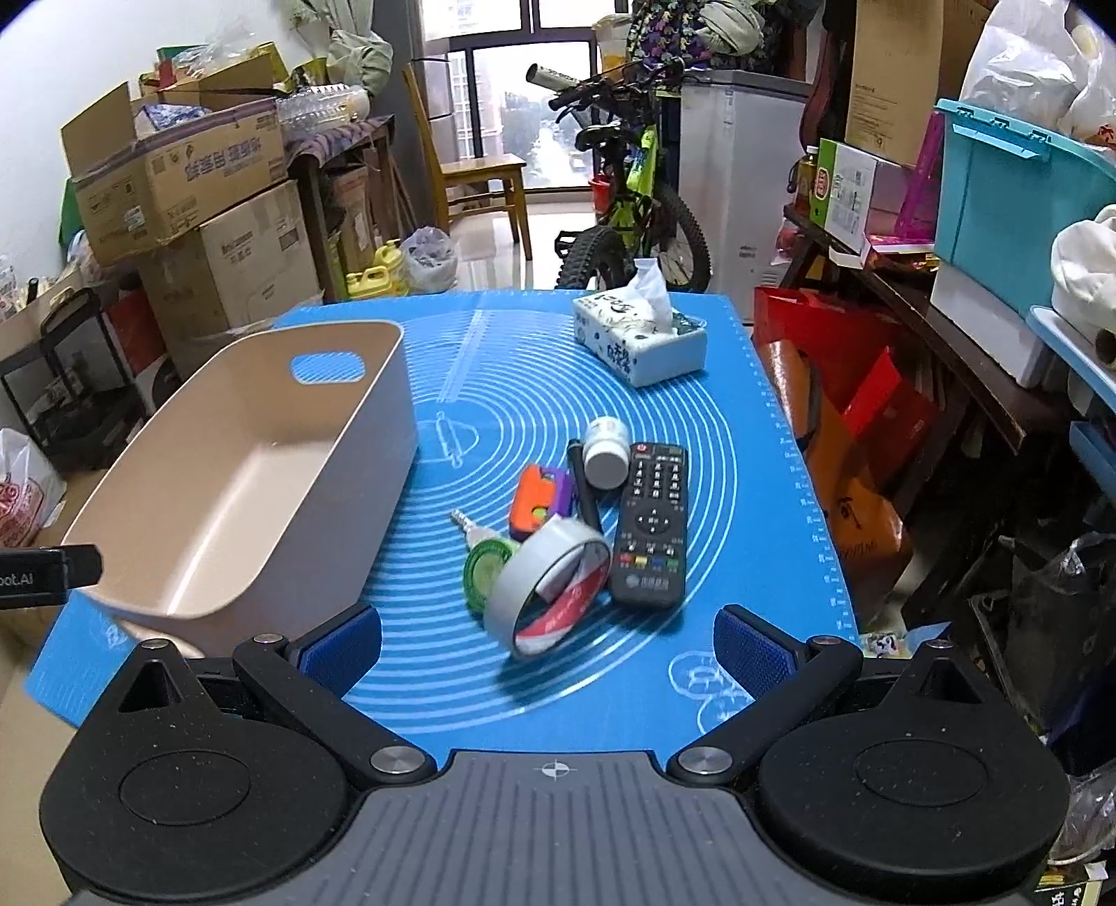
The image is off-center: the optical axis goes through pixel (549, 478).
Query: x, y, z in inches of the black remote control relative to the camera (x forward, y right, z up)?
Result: (13.4, 2.5, -1.6)
